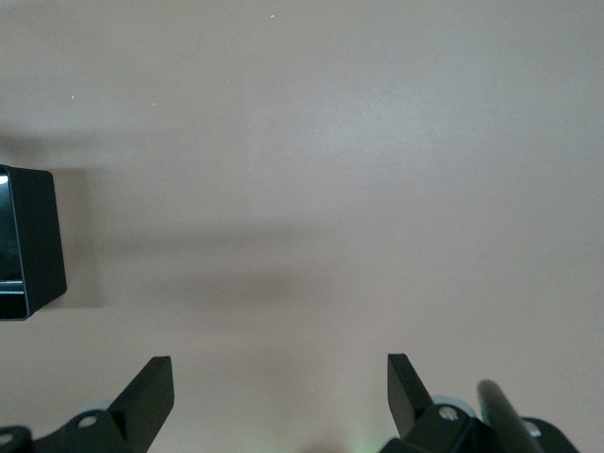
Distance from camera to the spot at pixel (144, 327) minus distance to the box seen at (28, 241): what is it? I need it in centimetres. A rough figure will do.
About 11 centimetres further away.
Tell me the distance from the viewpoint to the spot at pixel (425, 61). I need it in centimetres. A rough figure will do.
Estimated at 57 centimetres.
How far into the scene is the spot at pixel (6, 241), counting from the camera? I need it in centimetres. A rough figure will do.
Roughly 62 centimetres from the viewpoint.
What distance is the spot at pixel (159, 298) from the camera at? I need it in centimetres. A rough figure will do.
66 centimetres from the camera.
